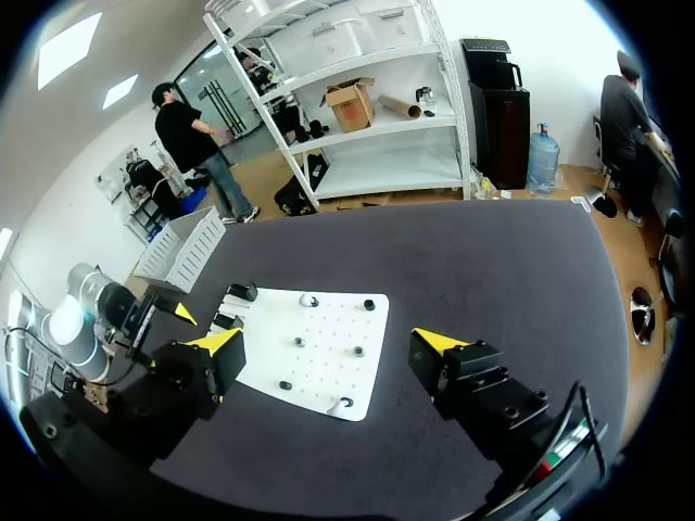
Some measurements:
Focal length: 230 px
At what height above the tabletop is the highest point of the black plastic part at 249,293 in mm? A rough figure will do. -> Approx. 31 mm.
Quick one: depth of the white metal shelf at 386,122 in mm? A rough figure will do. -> Approx. 1136 mm.
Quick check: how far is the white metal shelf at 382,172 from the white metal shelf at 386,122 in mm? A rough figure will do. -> Approx. 463 mm.
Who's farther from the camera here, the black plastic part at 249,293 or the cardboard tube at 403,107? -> The cardboard tube.
